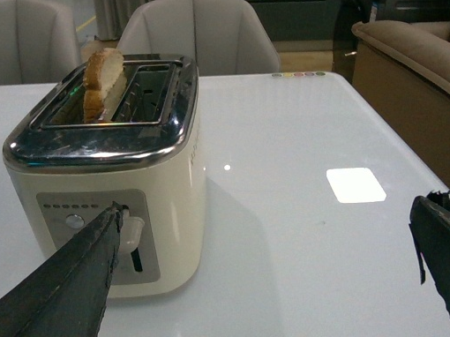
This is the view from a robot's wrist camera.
Input: What distance lies between the bread and the tips of the gripper?
Output: 27.7 cm.
Input: State the lateral offset of the toaster with respect to the gripper tips.
Output: 7.1 cm left.
Input: In gripper-forward terms, how far away is the toaster from the tips?
Output: 13.6 cm.
